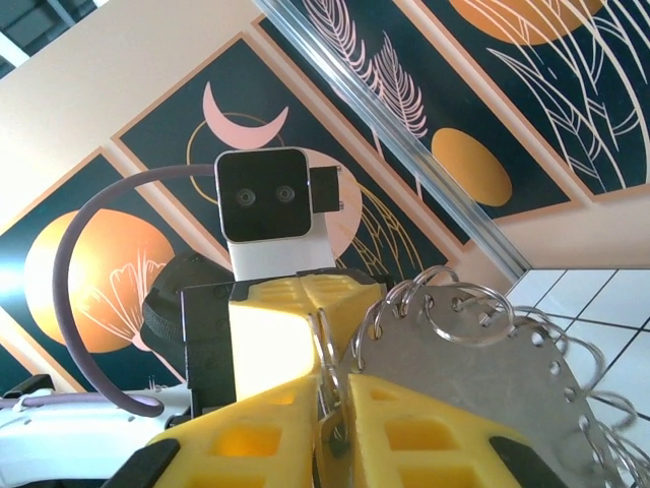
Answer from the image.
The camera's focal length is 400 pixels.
What's the depth of the spot at <274, 239> in this frame (cm)? Format: JSON
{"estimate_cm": 18.9}
Is the camera more than 20 centimeters away from the grey metal plate near <477, 356>? Format: JSON
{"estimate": false}
Need to know how much deeper the spot at <557, 313> is than the spot at <615, 355>. Use cm. Format: JSON
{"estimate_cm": 14.3}
